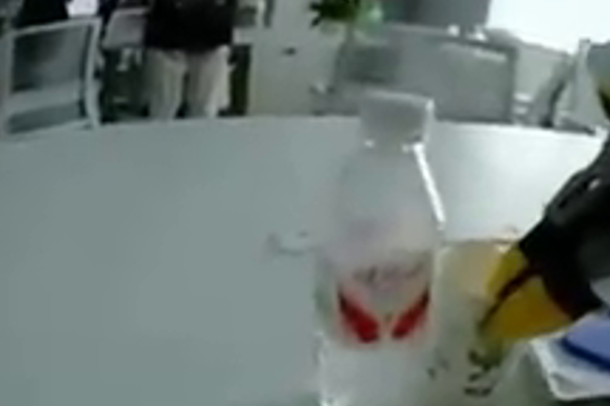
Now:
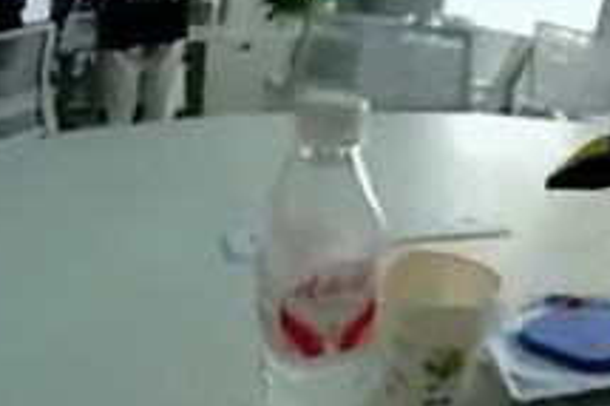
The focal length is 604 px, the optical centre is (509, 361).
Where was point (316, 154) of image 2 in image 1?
[380, 148]
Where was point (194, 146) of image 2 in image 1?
[241, 143]
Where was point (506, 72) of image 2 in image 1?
[549, 87]
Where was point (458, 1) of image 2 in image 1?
[502, 15]
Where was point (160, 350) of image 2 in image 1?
[208, 335]
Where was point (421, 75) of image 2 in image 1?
[464, 86]
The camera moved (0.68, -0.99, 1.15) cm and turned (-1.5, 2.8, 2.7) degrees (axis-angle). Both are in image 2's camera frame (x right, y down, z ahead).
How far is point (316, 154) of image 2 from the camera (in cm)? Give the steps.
In image 1: (380, 148)
Lens distortion: too large to triangulate
Depth by eye ≈ 22.9 cm
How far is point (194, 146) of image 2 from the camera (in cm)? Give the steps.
In image 1: (241, 143)
Lens distortion: too large to triangulate
Depth by eye ≈ 72.5 cm
